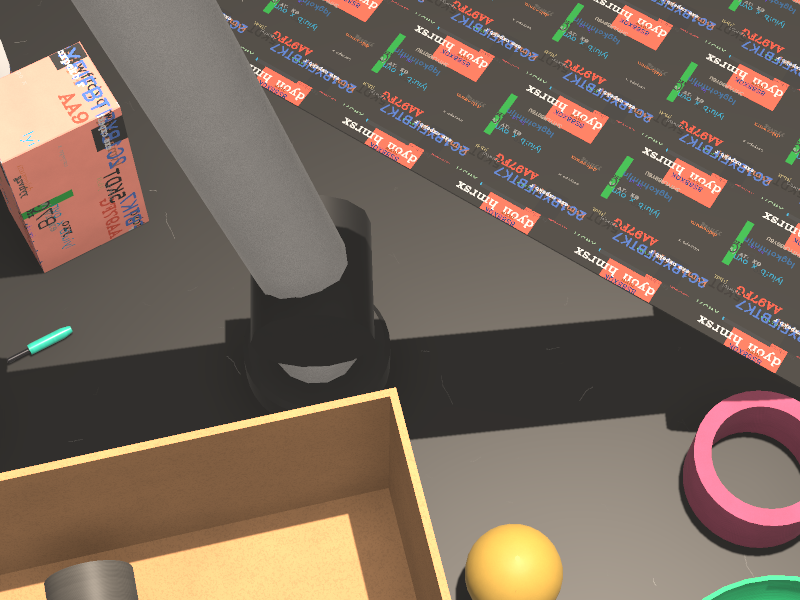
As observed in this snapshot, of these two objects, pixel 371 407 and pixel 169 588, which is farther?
pixel 169 588

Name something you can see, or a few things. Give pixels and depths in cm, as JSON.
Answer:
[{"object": "ball", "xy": [513, 565], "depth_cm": 109.6}, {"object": "plug", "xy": [42, 343], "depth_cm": 122.8}]

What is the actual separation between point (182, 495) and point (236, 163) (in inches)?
11.09

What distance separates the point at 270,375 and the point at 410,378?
0.354 ft

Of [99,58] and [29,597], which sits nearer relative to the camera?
[29,597]

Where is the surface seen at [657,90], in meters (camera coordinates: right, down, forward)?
(0.348, -0.283, 2.242)

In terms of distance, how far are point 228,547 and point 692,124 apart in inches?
48.83

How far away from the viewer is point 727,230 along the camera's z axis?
84.51 inches

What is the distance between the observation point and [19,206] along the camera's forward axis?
3.843 ft

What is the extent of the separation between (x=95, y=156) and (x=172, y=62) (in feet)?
1.179

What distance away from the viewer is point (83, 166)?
46.23 inches

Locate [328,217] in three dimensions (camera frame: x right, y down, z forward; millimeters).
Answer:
(-45, -52, 1047)

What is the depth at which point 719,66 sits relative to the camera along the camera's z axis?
2260mm

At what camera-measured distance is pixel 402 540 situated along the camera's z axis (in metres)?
1.163

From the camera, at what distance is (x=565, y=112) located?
2.224 metres

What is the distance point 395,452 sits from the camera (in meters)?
1.078

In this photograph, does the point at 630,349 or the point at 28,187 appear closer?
the point at 28,187

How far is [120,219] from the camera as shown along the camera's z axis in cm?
125.9
